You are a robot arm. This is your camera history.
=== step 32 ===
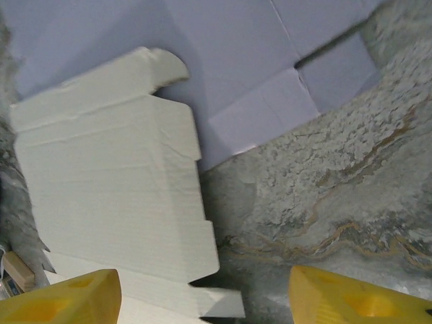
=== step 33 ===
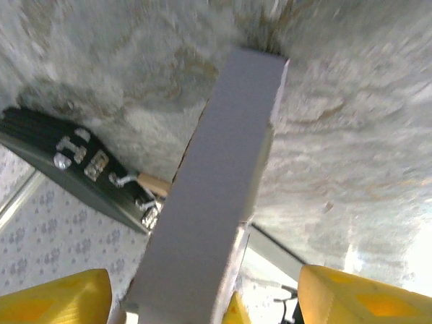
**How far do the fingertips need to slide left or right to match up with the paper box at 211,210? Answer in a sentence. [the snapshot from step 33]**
The left/right displacement of the paper box at 211,210 relative to the tool tip is 0.003 m right.

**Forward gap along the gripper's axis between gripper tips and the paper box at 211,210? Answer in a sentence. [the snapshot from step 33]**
In the gripper's forward direction, the gap from the tips to the paper box at 211,210 measures 0.031 m.

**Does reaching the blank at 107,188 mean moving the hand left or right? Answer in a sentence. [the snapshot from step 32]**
Horizontally, the blank at 107,188 is offset from the gripper to the left.

